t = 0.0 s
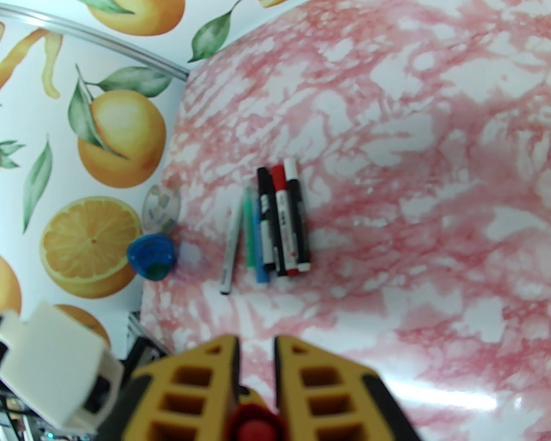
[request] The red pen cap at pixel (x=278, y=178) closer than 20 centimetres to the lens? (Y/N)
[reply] N
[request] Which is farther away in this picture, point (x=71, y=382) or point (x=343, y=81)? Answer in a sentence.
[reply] Comparing how far point (x=71, y=382) and point (x=343, y=81) are from the camera, the farther is point (x=343, y=81).
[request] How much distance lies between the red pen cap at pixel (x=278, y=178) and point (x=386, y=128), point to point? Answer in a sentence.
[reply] Going straight from the red pen cap at pixel (x=278, y=178) to point (x=386, y=128) covers 15.1 centimetres.
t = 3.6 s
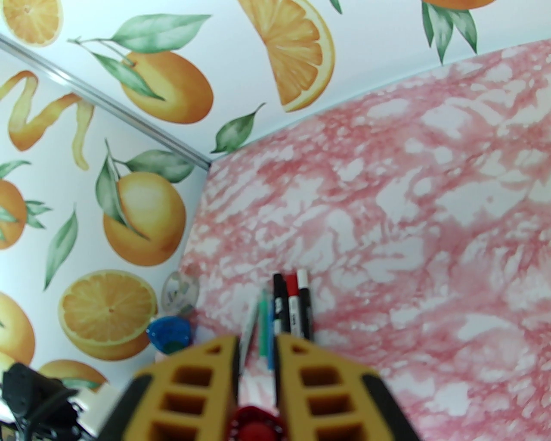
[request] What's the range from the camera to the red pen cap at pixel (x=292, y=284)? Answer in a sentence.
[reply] The camera depth at the red pen cap at pixel (x=292, y=284) is 42.7 centimetres.
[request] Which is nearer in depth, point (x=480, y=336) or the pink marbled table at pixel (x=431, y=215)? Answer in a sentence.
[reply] Of point (x=480, y=336) and the pink marbled table at pixel (x=431, y=215), nearest the camera position is point (x=480, y=336).
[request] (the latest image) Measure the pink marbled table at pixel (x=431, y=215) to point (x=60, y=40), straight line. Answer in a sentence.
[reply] Between the pink marbled table at pixel (x=431, y=215) and point (x=60, y=40), the distance is 89.7 centimetres.
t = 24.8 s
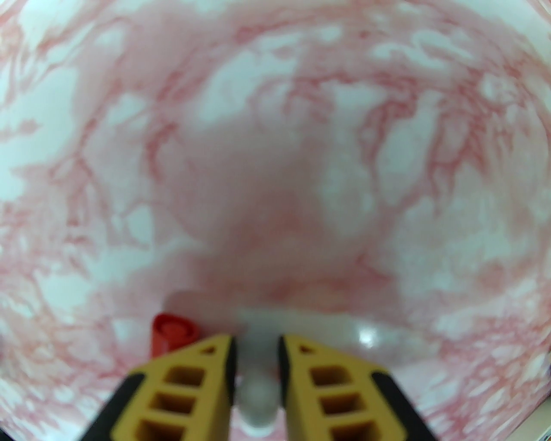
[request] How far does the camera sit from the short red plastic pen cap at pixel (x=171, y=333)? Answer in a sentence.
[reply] The camera is separated from the short red plastic pen cap at pixel (x=171, y=333) by 8.8 centimetres.
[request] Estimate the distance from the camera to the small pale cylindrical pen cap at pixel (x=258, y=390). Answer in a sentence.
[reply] Looking through the camera, the small pale cylindrical pen cap at pixel (x=258, y=390) is about 9.6 centimetres away.
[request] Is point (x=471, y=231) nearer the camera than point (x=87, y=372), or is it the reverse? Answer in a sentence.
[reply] Of point (x=471, y=231) and point (x=87, y=372), the shallower in depth is point (x=471, y=231).
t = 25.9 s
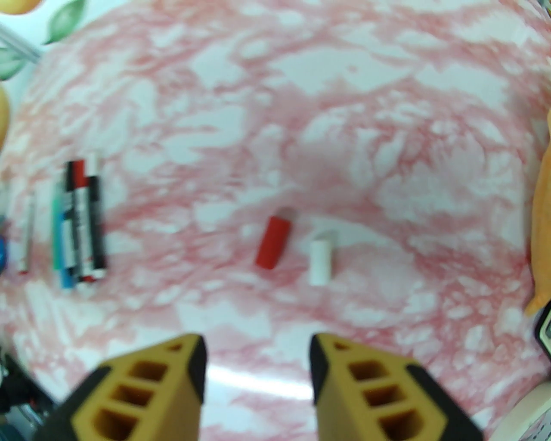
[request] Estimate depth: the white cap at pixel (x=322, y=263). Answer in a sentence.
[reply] The white cap at pixel (x=322, y=263) sits 19.2 centimetres from the camera.
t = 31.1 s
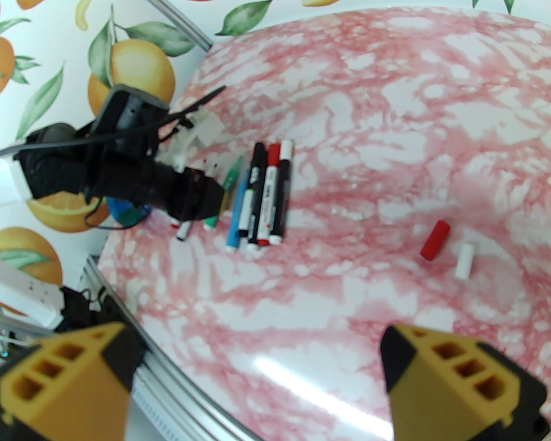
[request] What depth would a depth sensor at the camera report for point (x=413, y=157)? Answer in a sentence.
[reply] The distance between the camera and point (x=413, y=157) comes out to 28.1 centimetres.
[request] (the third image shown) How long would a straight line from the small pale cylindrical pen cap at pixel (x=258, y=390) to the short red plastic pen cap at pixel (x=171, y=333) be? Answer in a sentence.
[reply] The segment joining the small pale cylindrical pen cap at pixel (x=258, y=390) and the short red plastic pen cap at pixel (x=171, y=333) has a length of 4.2 centimetres.
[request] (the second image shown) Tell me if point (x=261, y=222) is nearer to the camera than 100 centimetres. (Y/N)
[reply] Y
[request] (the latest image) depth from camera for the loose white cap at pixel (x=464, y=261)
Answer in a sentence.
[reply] The estimated depth of the loose white cap at pixel (x=464, y=261) from the camera is 20.2 centimetres.
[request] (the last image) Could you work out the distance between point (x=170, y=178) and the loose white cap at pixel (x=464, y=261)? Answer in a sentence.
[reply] The direct distance between point (x=170, y=178) and the loose white cap at pixel (x=464, y=261) works out to 33.3 centimetres.
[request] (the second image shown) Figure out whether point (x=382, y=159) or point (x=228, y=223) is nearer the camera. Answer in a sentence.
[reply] In the comparison between point (x=228, y=223) and point (x=382, y=159), the closer to the camera is point (x=382, y=159).
